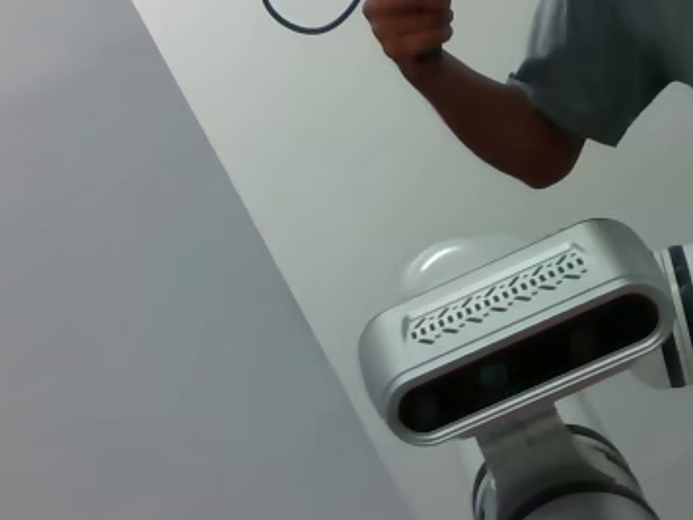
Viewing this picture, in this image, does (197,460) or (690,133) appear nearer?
(197,460)

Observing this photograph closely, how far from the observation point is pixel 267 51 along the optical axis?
7.766ft

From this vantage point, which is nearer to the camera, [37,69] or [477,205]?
[37,69]

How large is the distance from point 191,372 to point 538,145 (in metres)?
0.50

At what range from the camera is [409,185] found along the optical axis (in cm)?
233.8

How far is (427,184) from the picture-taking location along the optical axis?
2.34 m

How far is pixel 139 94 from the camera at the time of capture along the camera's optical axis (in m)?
0.81

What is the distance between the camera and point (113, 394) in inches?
30.88

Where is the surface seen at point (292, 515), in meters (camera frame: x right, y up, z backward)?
(-0.035, -0.165, -0.777)

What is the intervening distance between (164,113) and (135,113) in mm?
20

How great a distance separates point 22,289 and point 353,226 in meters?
1.54

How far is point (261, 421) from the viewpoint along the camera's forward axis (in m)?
0.79

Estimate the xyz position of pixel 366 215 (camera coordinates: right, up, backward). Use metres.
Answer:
(0.040, 0.088, -2.318)

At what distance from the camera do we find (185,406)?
78.5 centimetres

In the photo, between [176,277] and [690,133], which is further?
[690,133]

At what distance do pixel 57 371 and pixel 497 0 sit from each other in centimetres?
179.4

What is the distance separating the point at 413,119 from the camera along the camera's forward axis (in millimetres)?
2366

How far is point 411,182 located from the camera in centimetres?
233.9

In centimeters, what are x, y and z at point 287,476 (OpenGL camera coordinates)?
(-3.9, -14.1, -78.1)

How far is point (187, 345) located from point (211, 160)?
0.415 feet

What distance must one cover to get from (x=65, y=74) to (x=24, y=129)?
0.153 ft
